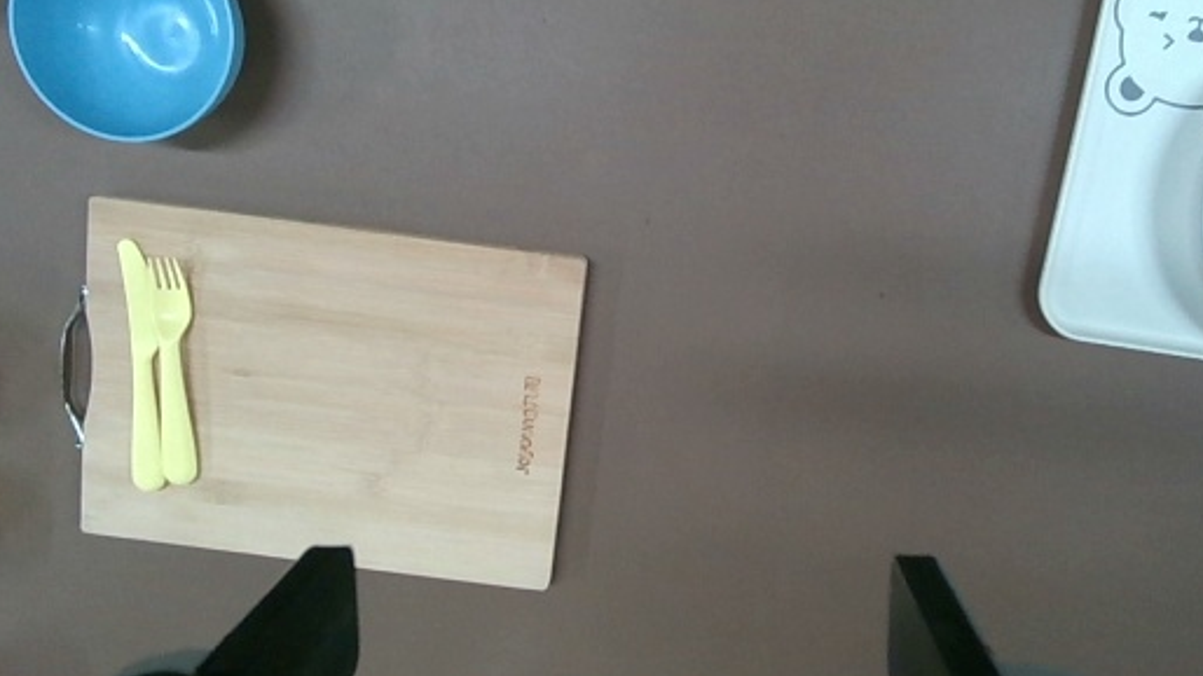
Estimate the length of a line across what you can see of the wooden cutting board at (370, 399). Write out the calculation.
Actual size ≈ 32.3 cm
Edges: (93, 365), (567, 424)
Size in the image = sqrt((567 - 93)^2 + (424 - 365)^2) = 478 px
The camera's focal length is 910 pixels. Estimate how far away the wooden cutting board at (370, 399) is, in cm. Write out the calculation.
Depth = focal length * actual size / size in the image = 910 * 32.3 / 478 = 61.5 cm
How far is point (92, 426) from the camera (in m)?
0.615
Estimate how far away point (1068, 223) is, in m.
0.608
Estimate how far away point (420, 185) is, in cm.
60.3
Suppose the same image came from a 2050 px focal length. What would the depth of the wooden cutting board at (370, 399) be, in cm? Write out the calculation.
Depth = focal length * actual size / size in the image = 2050 * 32.3 / 478 = 138.5 cm
